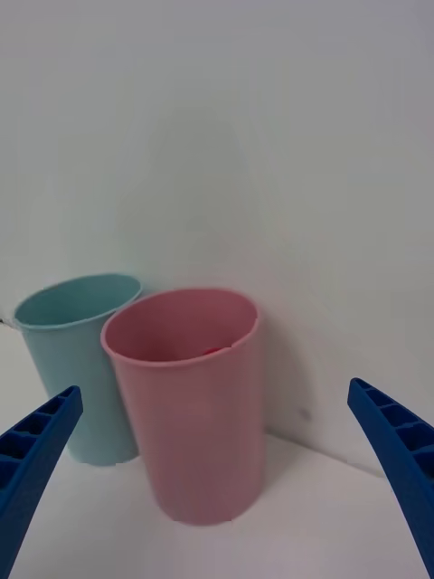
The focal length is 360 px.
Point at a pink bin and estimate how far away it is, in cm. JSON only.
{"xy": [190, 416], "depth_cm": 32.7}
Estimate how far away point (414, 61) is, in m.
0.27
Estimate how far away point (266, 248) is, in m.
0.40
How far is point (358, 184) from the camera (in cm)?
32.0
